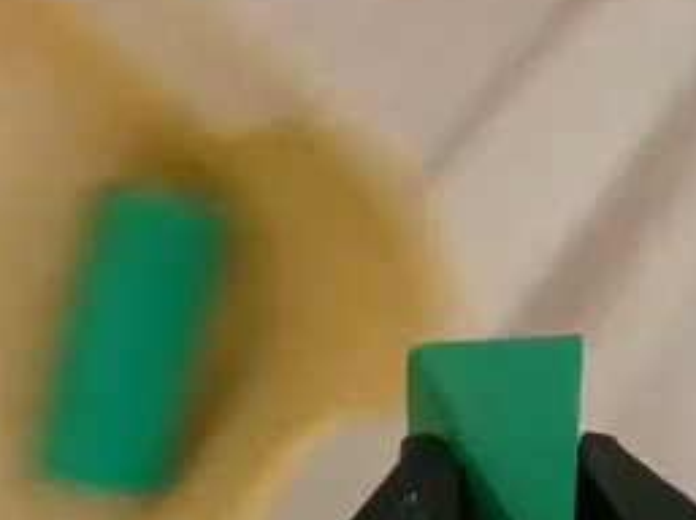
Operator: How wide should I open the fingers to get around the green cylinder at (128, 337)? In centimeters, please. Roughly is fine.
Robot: 3cm
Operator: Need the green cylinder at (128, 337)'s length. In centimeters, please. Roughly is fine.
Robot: 6cm
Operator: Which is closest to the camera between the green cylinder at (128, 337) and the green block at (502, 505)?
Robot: the green block
